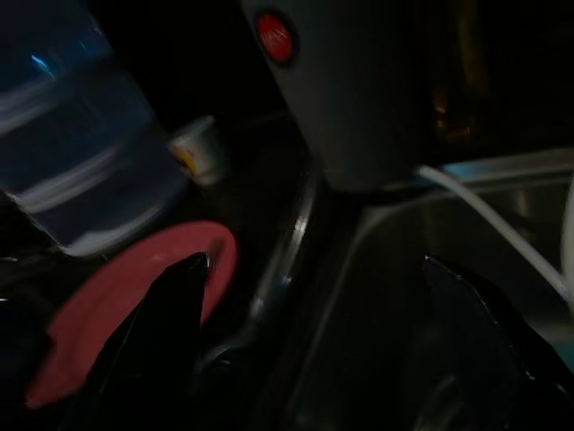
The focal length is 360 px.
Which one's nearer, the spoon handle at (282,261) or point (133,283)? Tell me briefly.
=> The spoon handle at (282,261) is the nearer one.
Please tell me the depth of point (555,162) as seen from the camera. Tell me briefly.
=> About 32 centimeters from the camera.
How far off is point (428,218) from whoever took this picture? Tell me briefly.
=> It's about 36 centimeters away.
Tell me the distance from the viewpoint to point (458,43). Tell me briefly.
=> Around 31 centimeters.
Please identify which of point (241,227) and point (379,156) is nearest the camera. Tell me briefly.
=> Point (379,156), by the look of it.
